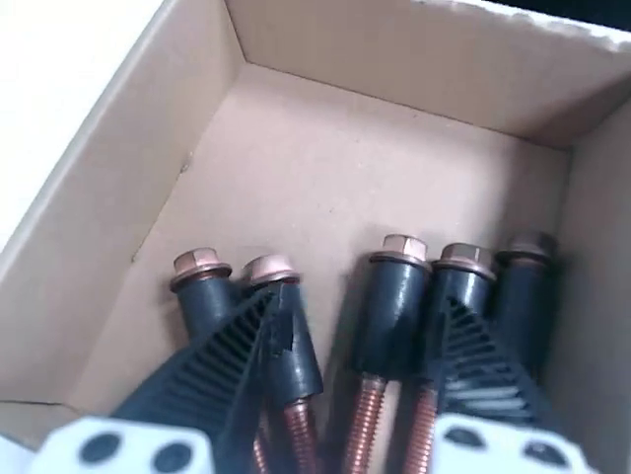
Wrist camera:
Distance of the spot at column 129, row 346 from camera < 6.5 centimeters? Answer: no
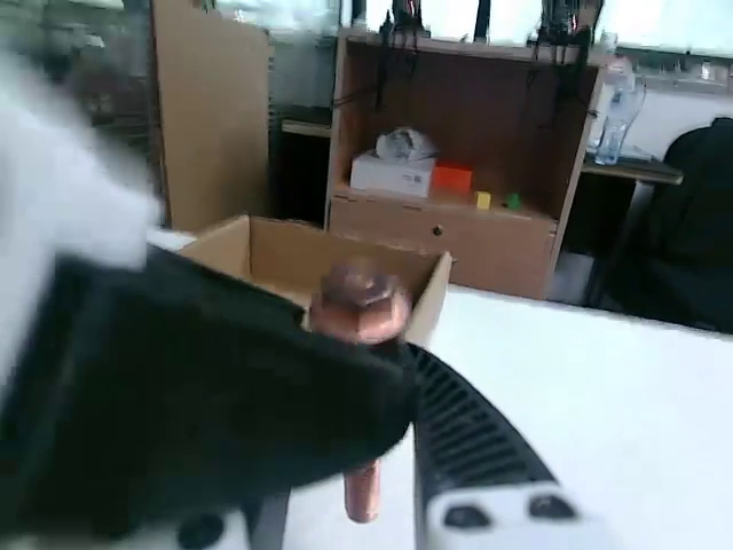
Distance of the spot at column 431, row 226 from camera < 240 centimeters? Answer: yes
